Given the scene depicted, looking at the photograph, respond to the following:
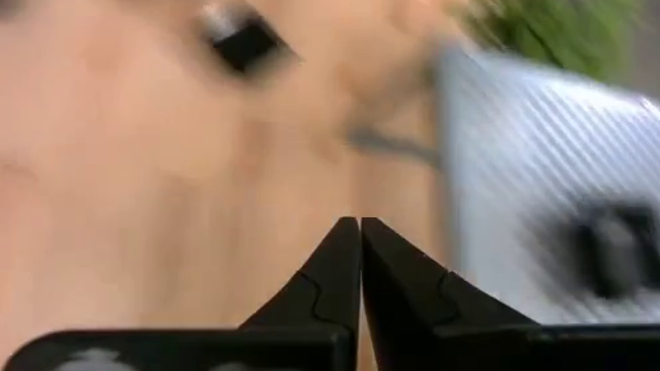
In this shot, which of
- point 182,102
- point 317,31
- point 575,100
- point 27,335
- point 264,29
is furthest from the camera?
point 317,31

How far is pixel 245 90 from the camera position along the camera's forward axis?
0.37 meters

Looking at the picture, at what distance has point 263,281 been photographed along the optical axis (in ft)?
1.09

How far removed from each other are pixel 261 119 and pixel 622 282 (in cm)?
28.2

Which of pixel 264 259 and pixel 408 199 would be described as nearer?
pixel 264 259

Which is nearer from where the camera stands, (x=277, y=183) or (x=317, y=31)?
(x=277, y=183)

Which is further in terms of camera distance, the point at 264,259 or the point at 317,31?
the point at 317,31

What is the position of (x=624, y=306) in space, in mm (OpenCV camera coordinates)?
(175, 72, 259)

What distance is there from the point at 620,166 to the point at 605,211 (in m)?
0.05

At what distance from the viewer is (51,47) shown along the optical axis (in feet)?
1.05

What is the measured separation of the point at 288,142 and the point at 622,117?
259 mm

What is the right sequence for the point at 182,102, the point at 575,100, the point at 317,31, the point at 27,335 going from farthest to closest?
the point at 317,31, the point at 182,102, the point at 575,100, the point at 27,335

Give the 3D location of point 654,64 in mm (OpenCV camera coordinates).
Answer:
(1637, -612, 2151)

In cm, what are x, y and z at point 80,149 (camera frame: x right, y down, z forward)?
(-18.1, -2.6, 30.9)

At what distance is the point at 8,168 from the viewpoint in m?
0.29

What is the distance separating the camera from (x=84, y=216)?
298mm

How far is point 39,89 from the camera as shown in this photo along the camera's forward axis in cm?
30.9

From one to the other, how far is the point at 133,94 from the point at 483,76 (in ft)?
0.85

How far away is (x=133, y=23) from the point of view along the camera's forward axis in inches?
13.83

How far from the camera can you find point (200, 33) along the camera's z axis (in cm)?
37.3

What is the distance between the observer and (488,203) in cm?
24.1

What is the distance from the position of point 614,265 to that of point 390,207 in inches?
7.18

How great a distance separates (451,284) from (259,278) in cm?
27.6
